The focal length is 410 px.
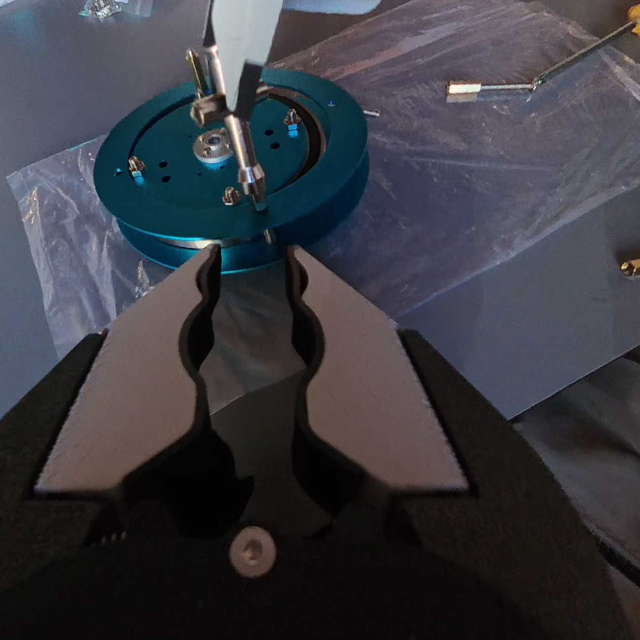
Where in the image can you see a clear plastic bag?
[457,143]

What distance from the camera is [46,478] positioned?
0.060 m

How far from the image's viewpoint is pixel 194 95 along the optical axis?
0.610 feet

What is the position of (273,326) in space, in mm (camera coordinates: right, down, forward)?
(-20, 2, 165)

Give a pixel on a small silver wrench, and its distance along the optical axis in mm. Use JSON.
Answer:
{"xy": [244, 148], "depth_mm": 122}

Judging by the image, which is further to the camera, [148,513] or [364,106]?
[364,106]

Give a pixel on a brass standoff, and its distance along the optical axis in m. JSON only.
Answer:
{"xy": [462, 89], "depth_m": 0.213}

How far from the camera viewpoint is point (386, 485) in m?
0.068

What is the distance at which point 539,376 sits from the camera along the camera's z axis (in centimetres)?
15.8

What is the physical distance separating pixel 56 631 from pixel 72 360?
0.163 ft

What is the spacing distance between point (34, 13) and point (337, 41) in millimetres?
245

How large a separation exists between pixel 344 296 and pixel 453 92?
0.165 metres

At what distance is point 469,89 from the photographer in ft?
0.700

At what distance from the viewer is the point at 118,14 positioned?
10.44 inches

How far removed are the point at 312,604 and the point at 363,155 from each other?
5.82 inches

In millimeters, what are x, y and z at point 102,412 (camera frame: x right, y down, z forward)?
(-40, 17, 71)

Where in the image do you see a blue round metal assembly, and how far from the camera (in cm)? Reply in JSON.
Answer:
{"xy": [173, 180], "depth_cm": 16.0}

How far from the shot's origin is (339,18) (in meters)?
0.251

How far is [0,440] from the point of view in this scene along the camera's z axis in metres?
0.064
